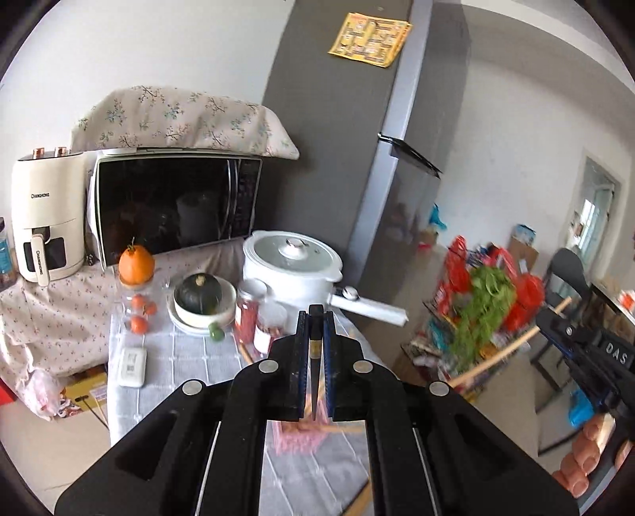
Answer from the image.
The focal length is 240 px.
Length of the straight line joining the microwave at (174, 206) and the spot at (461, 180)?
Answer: 276.7 cm.
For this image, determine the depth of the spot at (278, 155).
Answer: 63.2 cm.
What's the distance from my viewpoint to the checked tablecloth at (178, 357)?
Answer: 42.5 cm.
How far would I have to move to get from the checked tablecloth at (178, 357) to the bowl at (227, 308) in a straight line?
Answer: 15.9 cm.
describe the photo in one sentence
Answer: A fisheye view of a home kitchen area shows a black gripper in front of a cloth-covered table holding produce, jars and a white long-handled pot, with kitchen appliances behind.
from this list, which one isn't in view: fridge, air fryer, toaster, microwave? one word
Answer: Toaster
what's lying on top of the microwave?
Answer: A floral-patterned cloth is draped over the top of the microwave.
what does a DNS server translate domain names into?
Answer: IP addresses
